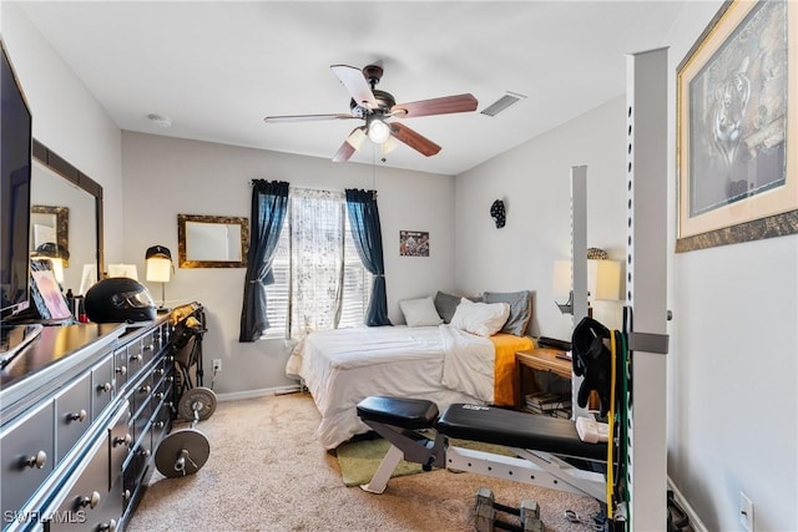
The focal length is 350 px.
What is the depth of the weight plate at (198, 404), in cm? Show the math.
Endpoints: (177, 404), (217, 404)
Real size ≈ 33.8 cm
Size in pixels = 217 − 177 = 40 px
Distance = focal length × real size ÷ size in pixels = 350 × 33.8 ÷ 40 = 295.7 cm
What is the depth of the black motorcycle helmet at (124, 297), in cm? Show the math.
Endpoints: (84, 305), (155, 304)
Real size ≈ 38.1 cm
Size in pixels = √((155 − 84)² + (305 − 304)²) = 71 px
Distance = focal length × real size ÷ size in pixels = 350 × 38.1 ÷ 71 = 187.8 cm
